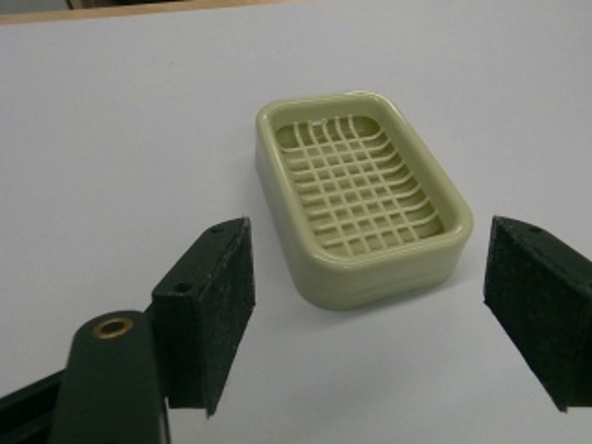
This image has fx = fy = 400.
The depth of the spot at (309, 341) is 7.0 in.
Looking through the camera, the dish seen at (357, 189) is about 8.5 in away.
The range from the camera to the spot at (37, 182) is 9.2 in.
